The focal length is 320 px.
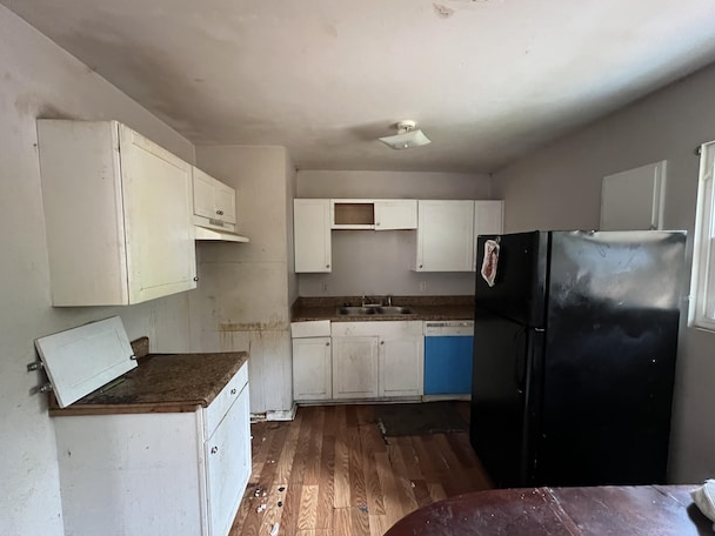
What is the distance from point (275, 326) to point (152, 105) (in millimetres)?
1843

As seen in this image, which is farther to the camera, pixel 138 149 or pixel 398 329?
pixel 398 329

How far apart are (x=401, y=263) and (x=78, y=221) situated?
295 centimetres

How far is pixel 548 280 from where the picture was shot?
159 cm

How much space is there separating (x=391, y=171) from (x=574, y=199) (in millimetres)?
1861

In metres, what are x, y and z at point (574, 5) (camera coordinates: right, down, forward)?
(0.76, -0.93, 1.13)

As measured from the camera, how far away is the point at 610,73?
5.20ft

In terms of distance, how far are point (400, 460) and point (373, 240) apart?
2.21 m

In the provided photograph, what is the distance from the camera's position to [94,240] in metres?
1.30

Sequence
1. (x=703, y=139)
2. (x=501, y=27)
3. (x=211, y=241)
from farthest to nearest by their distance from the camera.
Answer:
(x=211, y=241)
(x=703, y=139)
(x=501, y=27)

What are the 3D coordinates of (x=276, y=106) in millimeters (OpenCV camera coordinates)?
(-492, -986, 1948)

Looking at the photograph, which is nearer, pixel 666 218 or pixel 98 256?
pixel 98 256

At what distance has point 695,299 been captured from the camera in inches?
64.5

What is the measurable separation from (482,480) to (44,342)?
8.25 feet

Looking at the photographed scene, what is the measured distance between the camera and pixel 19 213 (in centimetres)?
119

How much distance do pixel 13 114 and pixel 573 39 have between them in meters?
2.20

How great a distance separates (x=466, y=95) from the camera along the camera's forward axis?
1832 mm

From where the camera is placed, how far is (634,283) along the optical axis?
1611 mm

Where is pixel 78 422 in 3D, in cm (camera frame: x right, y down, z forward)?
(-117, 65, 132)

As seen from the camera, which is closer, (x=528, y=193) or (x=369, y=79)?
(x=369, y=79)

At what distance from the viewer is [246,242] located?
2.76 meters

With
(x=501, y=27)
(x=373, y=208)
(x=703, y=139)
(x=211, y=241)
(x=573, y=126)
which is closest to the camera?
(x=501, y=27)

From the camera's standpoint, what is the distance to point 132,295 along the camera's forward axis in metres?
1.35
